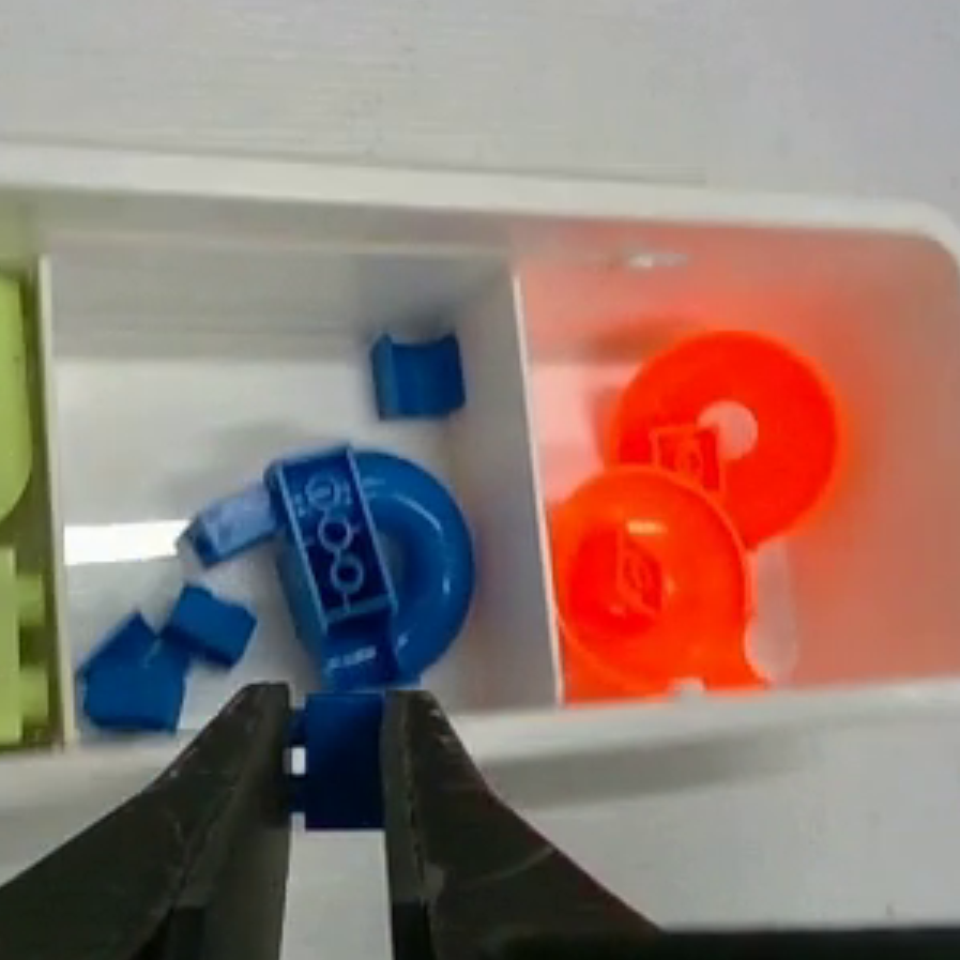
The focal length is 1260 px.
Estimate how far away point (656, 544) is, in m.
0.26
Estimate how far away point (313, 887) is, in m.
0.25
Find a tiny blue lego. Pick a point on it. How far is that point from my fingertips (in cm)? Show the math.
Where the fingertips would meet: pixel (356, 717), depth ≈ 14.9 cm
Tiny blue lego: pixel (332, 765), depth ≈ 14.7 cm
Forward = object depth − fingertip depth = 14.7 − 14.9 = -0.2 cm
Right of the fingertips ≈ -0.3 cm
Down from the fingertips ≈ 0.5 cm
Distance = √(forward² + right² + down²) = √((-0.2)² + (-0.3)² + 0.5²) = 0.6 cm
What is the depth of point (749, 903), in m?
0.28
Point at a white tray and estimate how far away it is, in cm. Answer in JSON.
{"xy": [788, 711], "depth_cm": 21.6}
